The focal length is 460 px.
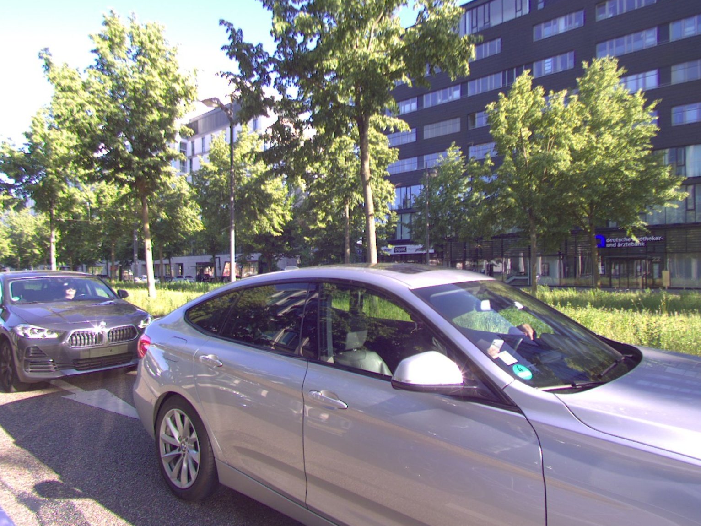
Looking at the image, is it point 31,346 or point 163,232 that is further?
point 163,232

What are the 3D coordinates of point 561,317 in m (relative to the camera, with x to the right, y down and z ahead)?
(1.27, 0.32, 2.80)

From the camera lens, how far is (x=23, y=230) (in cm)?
6131

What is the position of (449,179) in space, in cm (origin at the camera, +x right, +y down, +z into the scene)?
(704, -582, 3302)

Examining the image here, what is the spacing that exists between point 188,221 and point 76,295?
3302 centimetres

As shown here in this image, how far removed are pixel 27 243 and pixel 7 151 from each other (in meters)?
49.3

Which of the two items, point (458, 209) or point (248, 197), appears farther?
point (458, 209)

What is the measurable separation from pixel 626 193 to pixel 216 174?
24592mm

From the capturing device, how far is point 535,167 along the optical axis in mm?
17788

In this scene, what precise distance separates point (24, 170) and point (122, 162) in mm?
10989

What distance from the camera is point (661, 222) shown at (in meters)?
37.3

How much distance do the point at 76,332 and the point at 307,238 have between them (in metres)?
35.0

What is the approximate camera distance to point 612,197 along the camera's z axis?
26885 millimetres

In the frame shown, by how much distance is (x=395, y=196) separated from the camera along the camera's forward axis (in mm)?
27741

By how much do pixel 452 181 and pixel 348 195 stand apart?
1183cm

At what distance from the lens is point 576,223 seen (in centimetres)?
3136

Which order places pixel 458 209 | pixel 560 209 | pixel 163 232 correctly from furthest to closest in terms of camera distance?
1. pixel 163 232
2. pixel 458 209
3. pixel 560 209

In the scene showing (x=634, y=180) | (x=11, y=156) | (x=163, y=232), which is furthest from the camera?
(x=163, y=232)

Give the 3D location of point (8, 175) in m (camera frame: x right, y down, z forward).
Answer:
(-16.31, -4.04, 21.16)

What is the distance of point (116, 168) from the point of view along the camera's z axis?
1602cm

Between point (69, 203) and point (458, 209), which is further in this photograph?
point (458, 209)

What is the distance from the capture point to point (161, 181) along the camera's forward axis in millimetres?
16272

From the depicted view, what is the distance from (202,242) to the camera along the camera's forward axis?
50.1 meters
